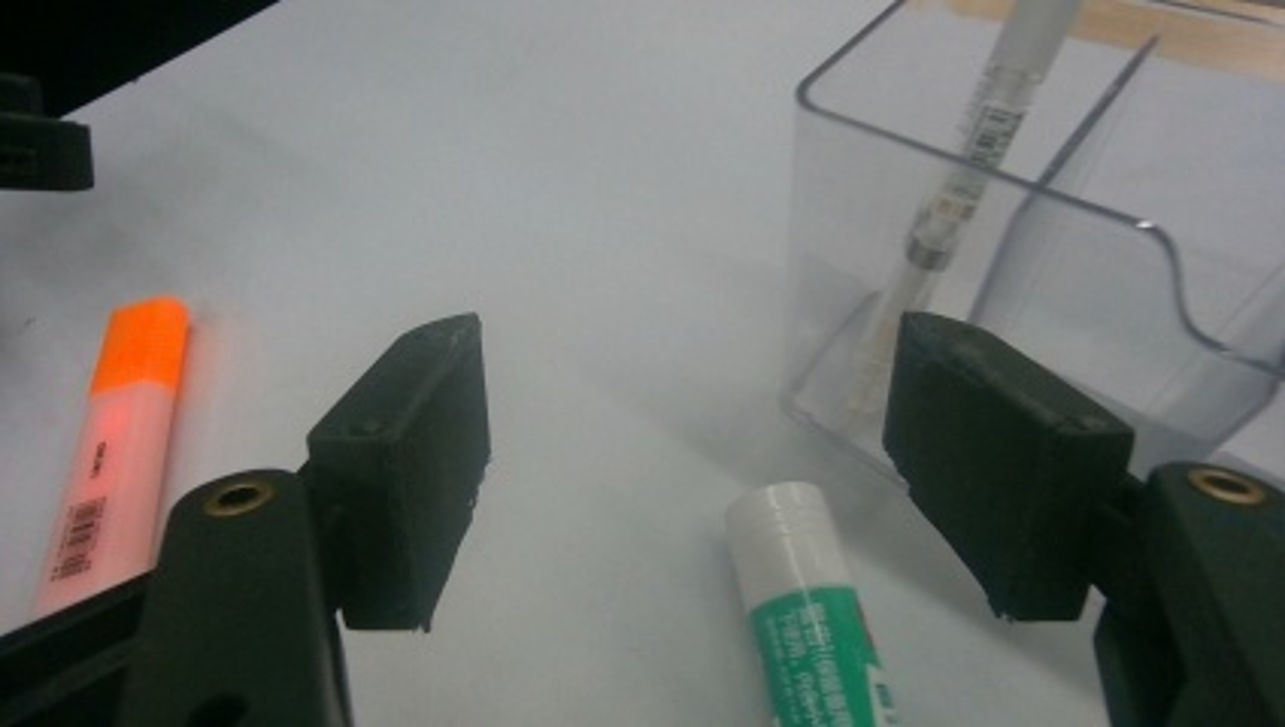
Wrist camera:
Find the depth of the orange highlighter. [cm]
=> approx. 18.4 centimeters
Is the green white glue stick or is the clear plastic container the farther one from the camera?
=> the green white glue stick
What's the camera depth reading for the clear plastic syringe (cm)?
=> approx. 12.3 centimeters
